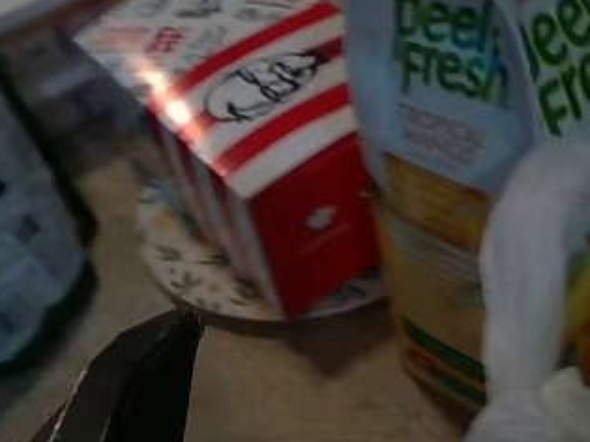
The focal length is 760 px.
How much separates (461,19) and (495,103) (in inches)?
0.97

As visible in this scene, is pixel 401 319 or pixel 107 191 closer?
pixel 401 319

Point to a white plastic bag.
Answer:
(547, 291)

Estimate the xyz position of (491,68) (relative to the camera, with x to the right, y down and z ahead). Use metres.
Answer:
(0.052, -0.040, 0.195)

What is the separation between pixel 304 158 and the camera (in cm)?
30.5

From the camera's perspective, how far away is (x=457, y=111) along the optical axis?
0.21m

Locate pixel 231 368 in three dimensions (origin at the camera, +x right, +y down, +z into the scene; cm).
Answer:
(-2.9, 6.7, 35.7)

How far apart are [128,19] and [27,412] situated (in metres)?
0.20

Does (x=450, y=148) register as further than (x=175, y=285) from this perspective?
No

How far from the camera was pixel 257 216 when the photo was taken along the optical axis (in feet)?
1.01

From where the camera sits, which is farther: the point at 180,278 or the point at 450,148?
the point at 180,278

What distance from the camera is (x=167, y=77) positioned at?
34.9 cm

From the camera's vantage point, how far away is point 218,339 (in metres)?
0.37

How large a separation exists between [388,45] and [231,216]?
0.14 meters

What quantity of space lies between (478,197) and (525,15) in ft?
0.18

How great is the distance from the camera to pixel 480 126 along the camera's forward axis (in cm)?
20.4

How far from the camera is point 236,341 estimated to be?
367 mm

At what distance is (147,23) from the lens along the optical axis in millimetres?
379
